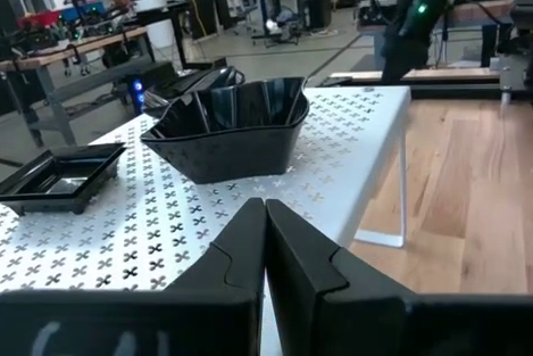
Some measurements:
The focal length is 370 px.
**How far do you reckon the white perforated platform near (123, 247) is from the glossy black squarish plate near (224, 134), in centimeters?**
8 cm

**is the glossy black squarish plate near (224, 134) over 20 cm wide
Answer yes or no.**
No

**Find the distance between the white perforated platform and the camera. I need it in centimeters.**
18 cm

